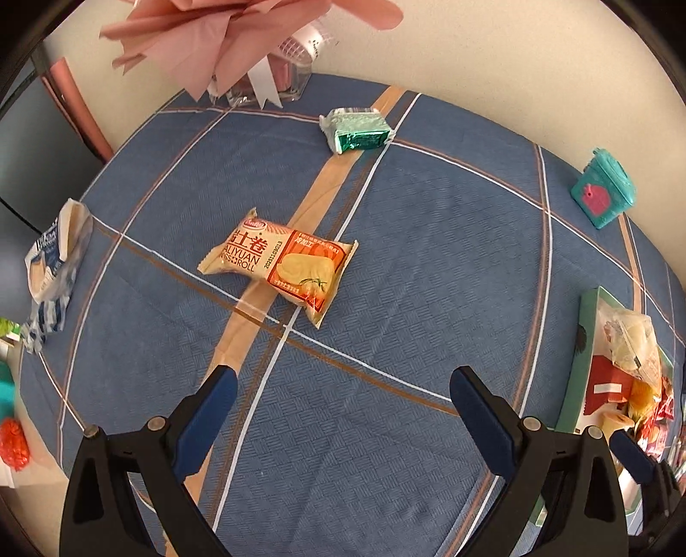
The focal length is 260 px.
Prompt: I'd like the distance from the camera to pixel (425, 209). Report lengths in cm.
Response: 21.8 centimetres

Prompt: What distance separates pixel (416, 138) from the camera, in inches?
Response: 9.9 inches

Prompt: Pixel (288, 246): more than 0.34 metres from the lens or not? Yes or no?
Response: no

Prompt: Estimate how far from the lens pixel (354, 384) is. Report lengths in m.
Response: 0.174 metres

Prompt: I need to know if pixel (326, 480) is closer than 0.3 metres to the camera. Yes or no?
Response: yes

